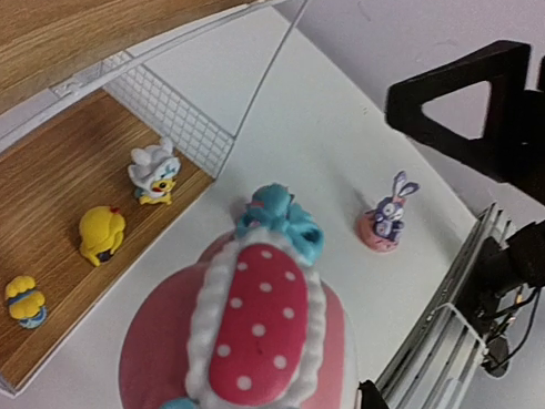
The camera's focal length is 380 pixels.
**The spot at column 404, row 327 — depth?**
~426mm

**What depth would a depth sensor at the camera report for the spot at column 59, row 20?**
~115mm

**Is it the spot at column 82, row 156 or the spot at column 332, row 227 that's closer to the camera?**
the spot at column 82, row 156

